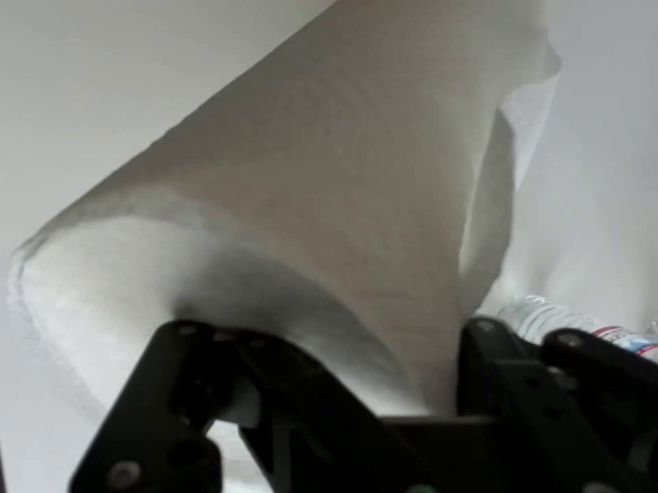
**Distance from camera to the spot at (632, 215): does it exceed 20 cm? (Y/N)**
Y

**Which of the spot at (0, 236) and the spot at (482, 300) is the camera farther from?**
The spot at (482, 300) is further.

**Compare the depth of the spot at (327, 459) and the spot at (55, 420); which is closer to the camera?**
The spot at (327, 459) is nearer the lens.

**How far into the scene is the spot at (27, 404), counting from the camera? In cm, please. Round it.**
The camera is 37 cm from the spot at (27, 404).

